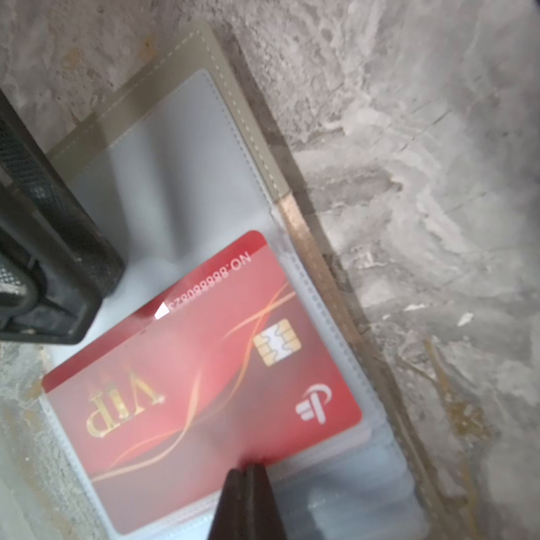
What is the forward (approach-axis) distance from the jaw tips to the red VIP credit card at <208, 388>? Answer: about 0.014 meters
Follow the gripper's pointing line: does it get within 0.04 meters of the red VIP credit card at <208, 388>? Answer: yes
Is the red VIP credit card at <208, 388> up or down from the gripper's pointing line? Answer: up
